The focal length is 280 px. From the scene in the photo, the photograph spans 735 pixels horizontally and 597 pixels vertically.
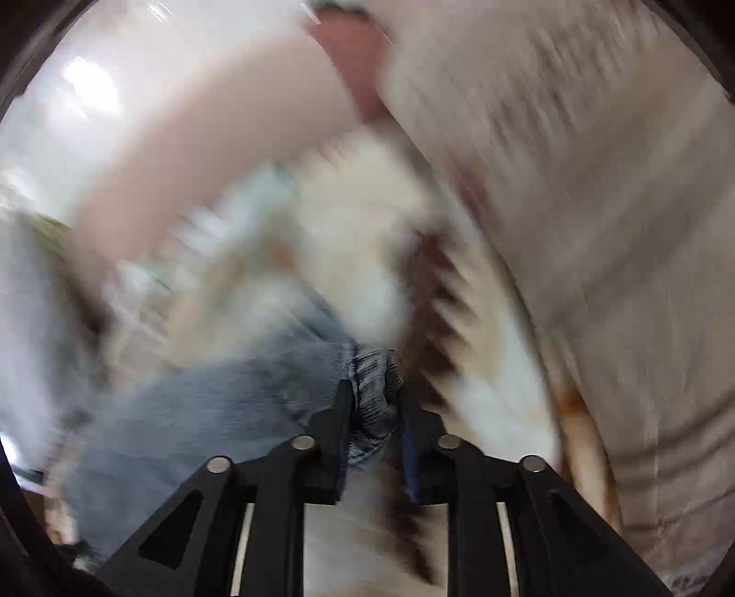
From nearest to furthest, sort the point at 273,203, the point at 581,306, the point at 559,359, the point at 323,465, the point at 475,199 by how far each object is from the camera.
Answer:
the point at 323,465 < the point at 581,306 < the point at 559,359 < the point at 475,199 < the point at 273,203

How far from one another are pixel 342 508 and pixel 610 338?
149 mm

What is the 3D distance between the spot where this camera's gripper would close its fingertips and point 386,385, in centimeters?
0.8

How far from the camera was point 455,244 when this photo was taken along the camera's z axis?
0.172m

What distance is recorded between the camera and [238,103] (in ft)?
0.795

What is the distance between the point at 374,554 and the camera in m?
0.107

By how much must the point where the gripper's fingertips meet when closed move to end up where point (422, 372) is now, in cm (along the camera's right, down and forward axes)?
(2.5, -0.7, 1.6)

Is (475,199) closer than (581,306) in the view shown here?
No

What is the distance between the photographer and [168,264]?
311 millimetres

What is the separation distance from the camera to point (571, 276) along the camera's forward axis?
99 millimetres

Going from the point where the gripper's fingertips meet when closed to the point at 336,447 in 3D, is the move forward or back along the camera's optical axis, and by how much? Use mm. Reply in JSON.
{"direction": "back", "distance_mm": 49}

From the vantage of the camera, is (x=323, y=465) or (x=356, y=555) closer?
(x=323, y=465)

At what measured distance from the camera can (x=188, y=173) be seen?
0.888ft

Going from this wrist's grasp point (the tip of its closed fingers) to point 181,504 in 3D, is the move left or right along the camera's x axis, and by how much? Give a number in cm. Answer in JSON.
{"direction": "left", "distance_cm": 5.0}

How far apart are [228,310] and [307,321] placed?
9.0 cm

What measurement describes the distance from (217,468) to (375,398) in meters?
0.072

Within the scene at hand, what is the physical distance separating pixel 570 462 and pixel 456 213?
16.8cm

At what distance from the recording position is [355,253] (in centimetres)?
20.1

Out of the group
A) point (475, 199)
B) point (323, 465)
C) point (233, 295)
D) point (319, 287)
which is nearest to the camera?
point (323, 465)

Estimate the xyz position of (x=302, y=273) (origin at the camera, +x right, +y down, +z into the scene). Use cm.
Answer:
(-5.3, -3.2, 21.2)

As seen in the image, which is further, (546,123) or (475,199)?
(475,199)

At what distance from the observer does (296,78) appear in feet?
0.780

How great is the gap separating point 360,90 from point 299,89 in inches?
2.83

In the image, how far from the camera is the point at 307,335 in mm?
183

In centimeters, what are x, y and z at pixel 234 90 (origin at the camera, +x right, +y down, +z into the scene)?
(-16.9, -27.6, 23.5)

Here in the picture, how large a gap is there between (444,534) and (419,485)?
6.9cm

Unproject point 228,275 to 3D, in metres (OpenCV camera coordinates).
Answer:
(-0.139, -0.039, 0.248)
